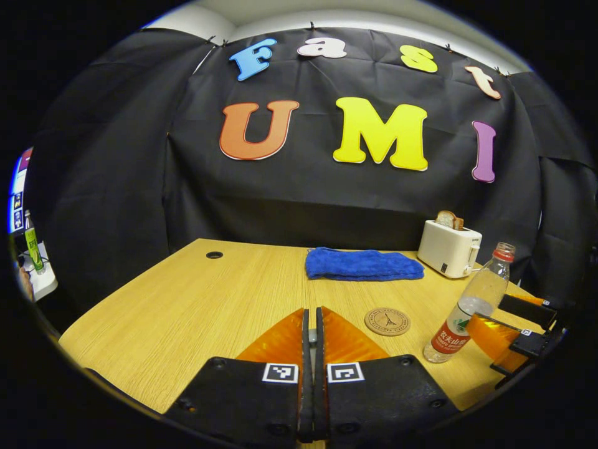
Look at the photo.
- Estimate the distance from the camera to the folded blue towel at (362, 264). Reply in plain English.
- Roughly 19.8 in from the viewpoint.
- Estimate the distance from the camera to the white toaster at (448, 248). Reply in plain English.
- Roughly 17.7 in from the viewpoint.
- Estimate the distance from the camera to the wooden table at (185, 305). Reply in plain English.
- Roughly 12.3 in from the viewpoint.
